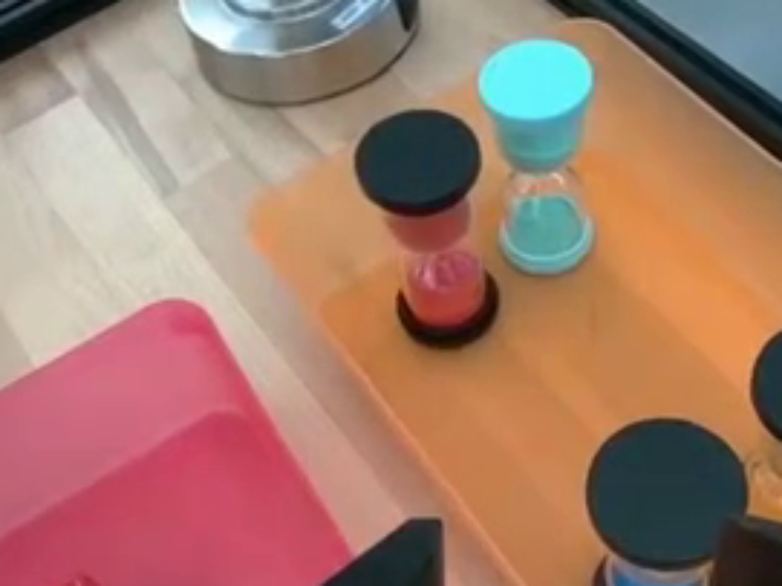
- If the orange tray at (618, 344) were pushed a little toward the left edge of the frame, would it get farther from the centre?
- no
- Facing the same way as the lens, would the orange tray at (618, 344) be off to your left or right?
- right
